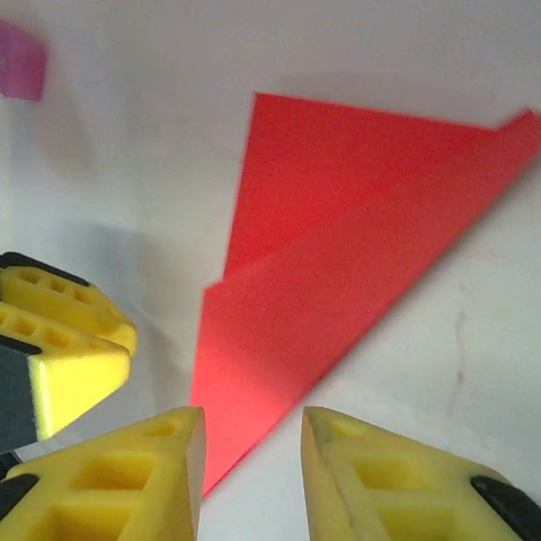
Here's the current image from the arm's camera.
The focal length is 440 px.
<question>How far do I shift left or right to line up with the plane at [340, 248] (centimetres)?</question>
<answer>Right 3 centimetres</answer>
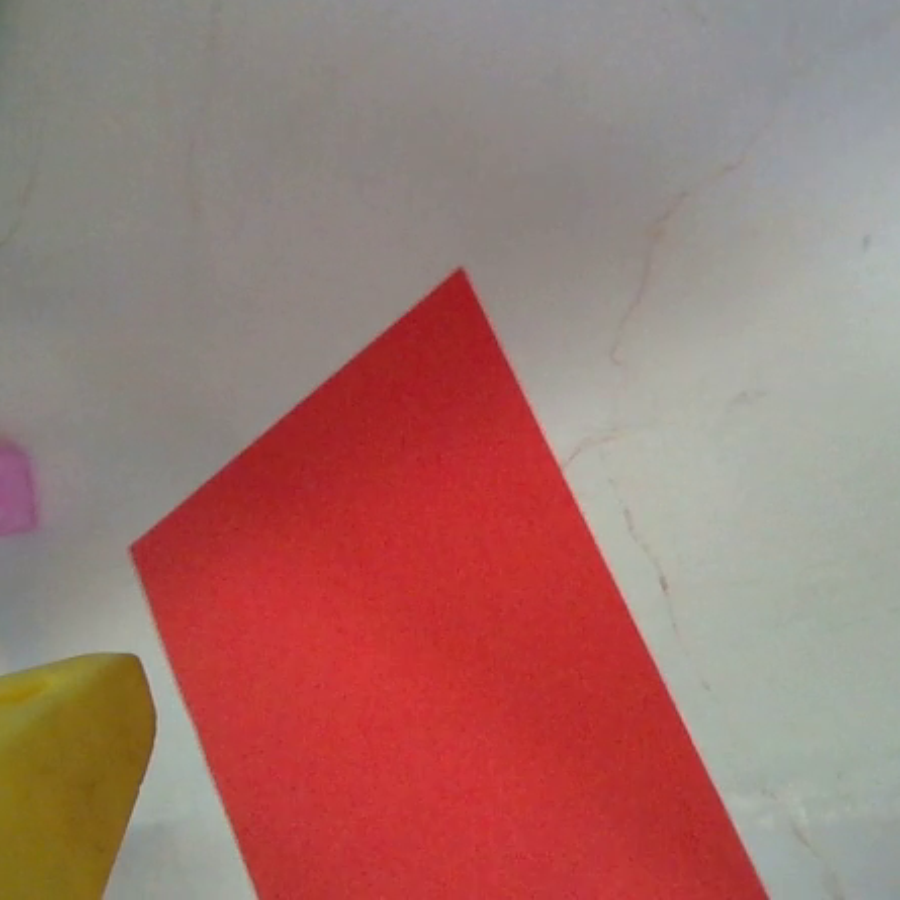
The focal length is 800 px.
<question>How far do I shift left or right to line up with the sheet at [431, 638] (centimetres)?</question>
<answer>Left 3 centimetres</answer>
